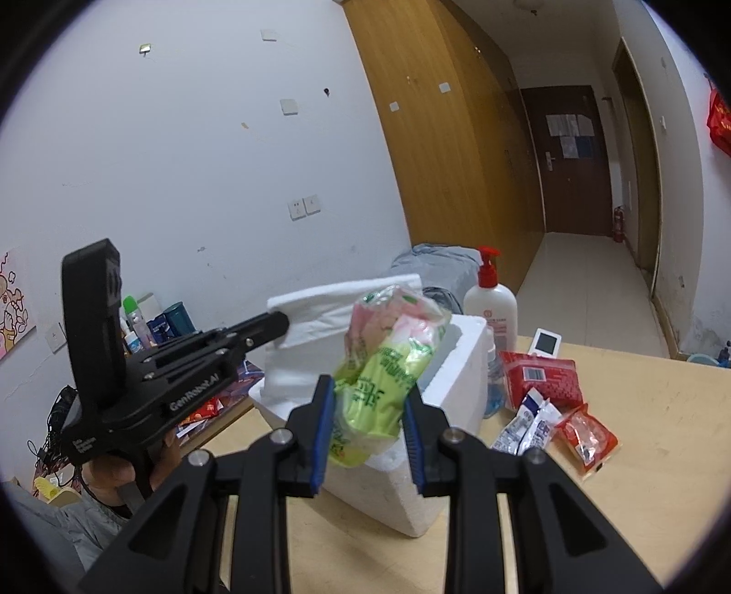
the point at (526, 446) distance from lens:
25.2 centimeters
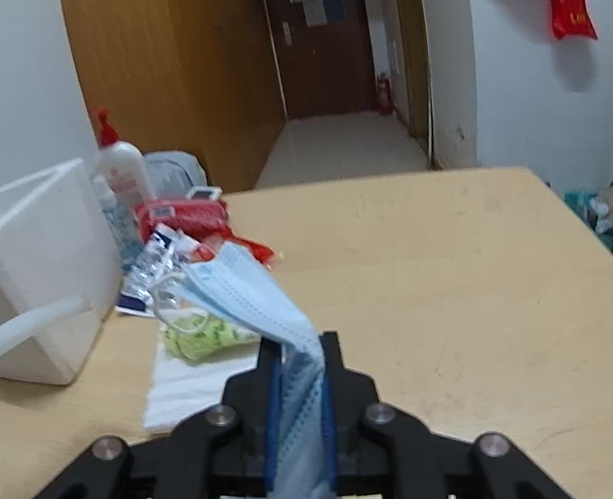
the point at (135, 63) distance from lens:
147.3 centimeters
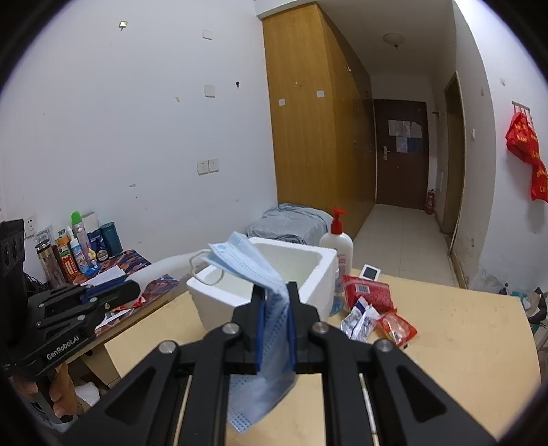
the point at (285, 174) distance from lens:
184.9 centimeters
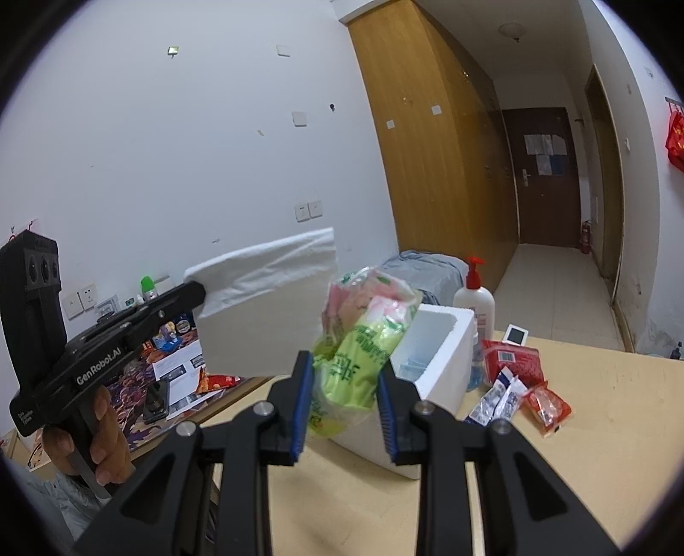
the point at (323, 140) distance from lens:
133.2 centimeters
